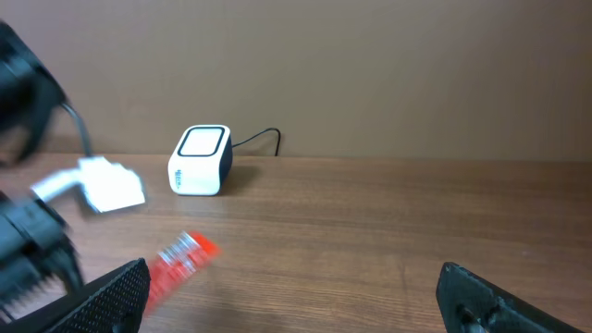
Operator: Determine the left-right offset of the scanner located at (200, 159) from the fingertips. [meters] Use signs: + is right.
Robot: -0.156
Operator: What distance along the pointing axis separates the jaws from the scanner located at (200, 159)? [meters]
Robot: 0.383
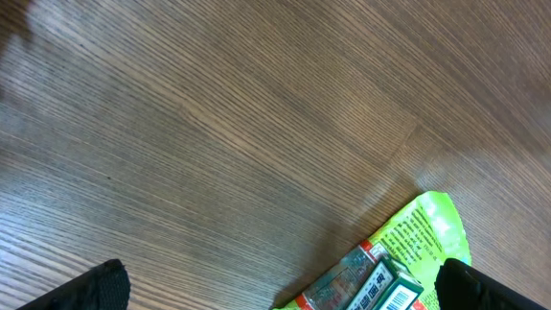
Operator: Determine the left-right offset of the green packet located at (423, 236) from the fingertips. [meters] Count right as positive.
Robot: 0.121
Operator: What distance along the pointing axis separates the jaws from the green packet located at (423, 236)? [meters]
Robot: 0.145
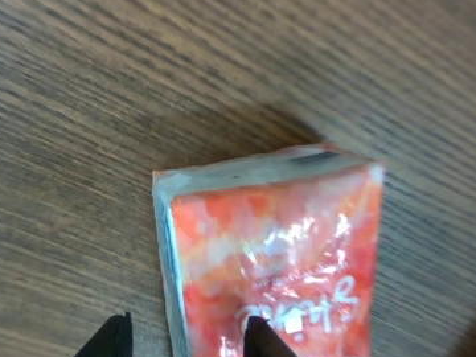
Operator: Determine the left-right offset of the orange-red translucent plastic sachet located at (284, 274) from the fingertips. [meters] Use signs: + is right.
Robot: 0.022
Operator: What distance along the pointing axis separates the jaws from the orange-red translucent plastic sachet located at (284, 274)? [meters]
Robot: 0.006
